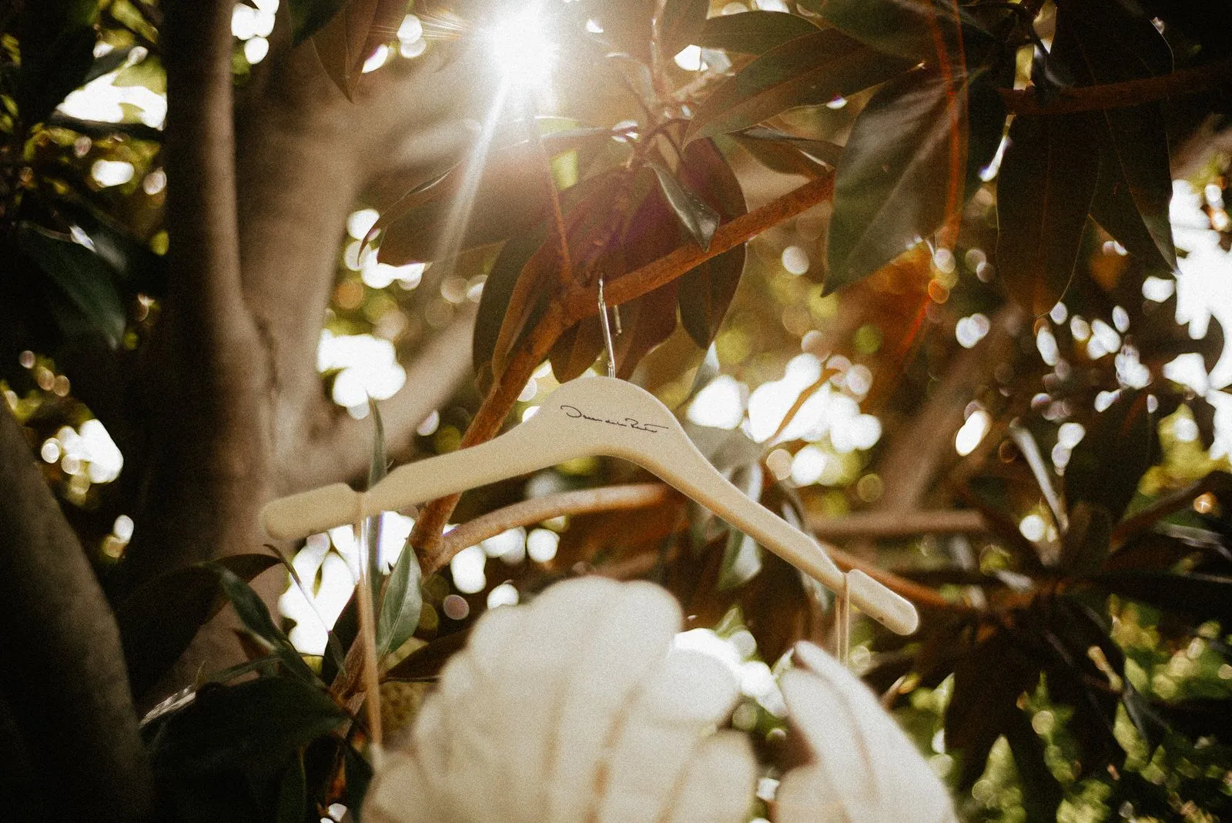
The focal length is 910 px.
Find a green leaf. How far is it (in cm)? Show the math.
Pixel: (791, 81)
Opposite edges: (685, 131), (909, 61)
Size in the image = √((909 - 685)² + (131 - 61)²) = 235 px
Actual size ≈ 15.1 cm
Distance from the camera = focal length × actual size / size in the image = 910 × 15.1 / 235 = 58.5 cm
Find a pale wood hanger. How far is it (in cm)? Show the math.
Pixel: (572, 439)
Opposite edges: (271, 503), (912, 607)
Size in the image = √((912 - 271)² + (607 - 503)²) = 649 px
Actual size ≈ 37.7 cm
Distance from the camera = focal length × actual size / size in the image = 910 × 37.7 / 649 = 52.9 cm
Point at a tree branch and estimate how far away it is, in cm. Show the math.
Pixel: (584, 309)
Opposite edges: (410, 539), (831, 176)
Size in the image = √((831 - 410)² + (539 - 176)²) = 556 px
Actual size ≈ 41.2 cm
Distance from the camera = focal length × actual size / size in the image = 910 × 41.2 / 556 = 67.4 cm
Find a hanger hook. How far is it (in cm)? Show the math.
Pixel: (607, 330)
Opposite edges: (599, 275), (614, 376)
Size in the image = √((614 - 599)² + (376 - 275)²) = 102 px
Actual size ≈ 7.2 cm
Distance from the camera = focal length × actual size / size in the image = 910 × 7.2 / 102 = 64.2 cm
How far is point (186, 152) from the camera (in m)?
0.80
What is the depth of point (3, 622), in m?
0.39
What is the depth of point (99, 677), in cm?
40.7
